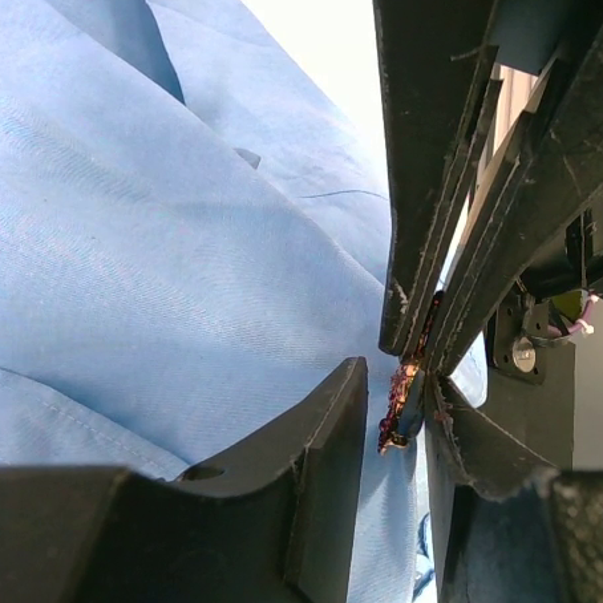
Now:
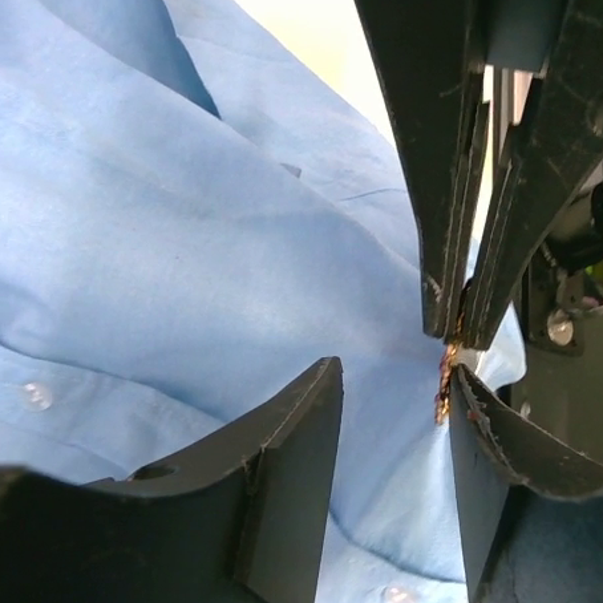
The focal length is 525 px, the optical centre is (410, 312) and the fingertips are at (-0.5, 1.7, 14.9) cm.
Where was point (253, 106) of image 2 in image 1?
[221, 88]
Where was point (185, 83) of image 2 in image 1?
[147, 52]
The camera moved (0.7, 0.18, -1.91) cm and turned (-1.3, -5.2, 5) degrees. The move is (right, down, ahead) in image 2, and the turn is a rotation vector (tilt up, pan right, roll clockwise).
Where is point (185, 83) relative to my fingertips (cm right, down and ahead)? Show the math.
In image 1: (147, 52)
Lens distortion: small
With the camera's turn undone = (147, 52) rotated by (1.3, 5.2, -5) degrees = (181, 70)
Disparity in y = 70 - 83 = -13 px
Pixels from centre = 70 - 312 = -242 px
Depth = (focal length * move down - pixels from centre * move ahead) / disparity = (525 * 0.18 - (-242) * (-1.91)) / (-13) = (94.5 - 462.22) / (-13) = -367.72 / (-13) = 28.3 cm
Right of the camera ~ -12.3 cm
Down from the camera ~ -12.6 cm
From the fingertips = (right, down, depth) - fingertips = (-12.3, -12.6, 28.3) - (-0.5, 1.7, 14.9) = (-11.8, -14.3, 13.4) cm
Between the fingers? no
